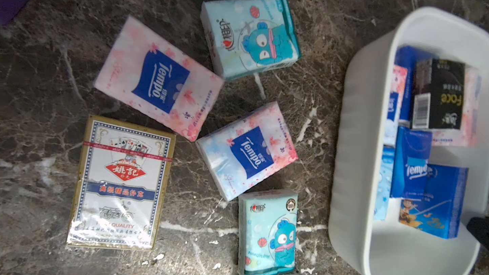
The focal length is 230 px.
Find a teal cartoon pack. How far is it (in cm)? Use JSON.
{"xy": [248, 26], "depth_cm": 17.7}
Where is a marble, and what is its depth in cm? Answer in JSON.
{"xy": [13, 98], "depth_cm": 15.5}
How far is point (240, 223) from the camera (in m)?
0.21
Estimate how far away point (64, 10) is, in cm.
16.0
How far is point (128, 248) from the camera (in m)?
0.17
